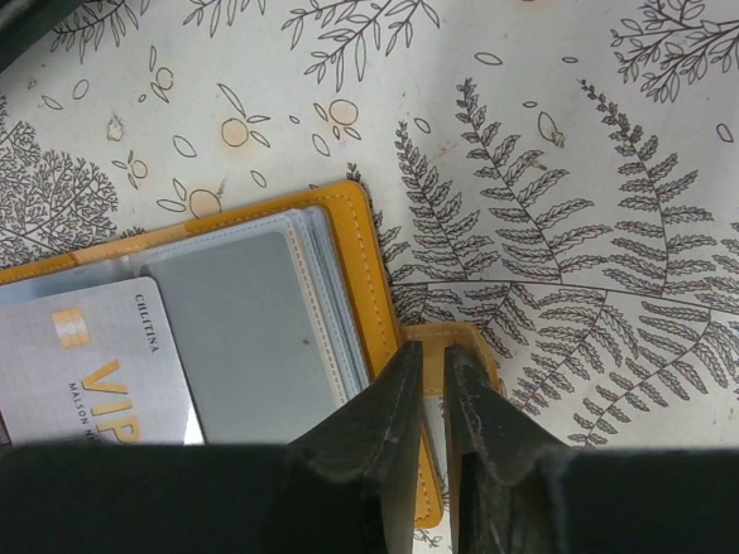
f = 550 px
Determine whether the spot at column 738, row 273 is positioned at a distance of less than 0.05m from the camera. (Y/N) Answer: N
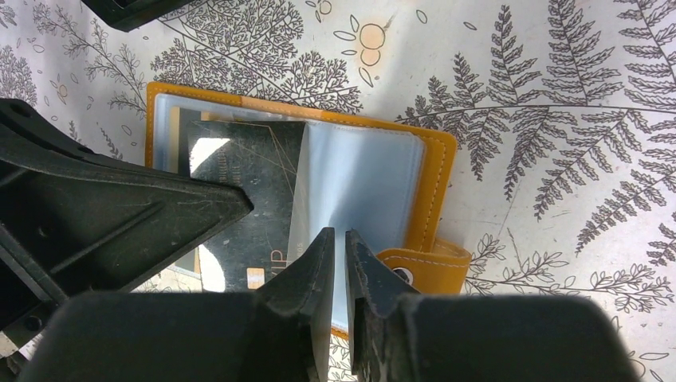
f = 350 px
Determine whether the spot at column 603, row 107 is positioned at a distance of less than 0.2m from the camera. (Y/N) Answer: Y
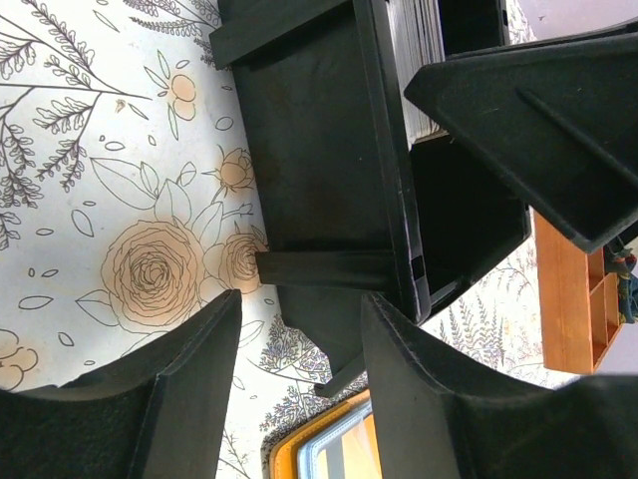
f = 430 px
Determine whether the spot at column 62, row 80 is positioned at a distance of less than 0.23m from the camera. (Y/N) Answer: Y
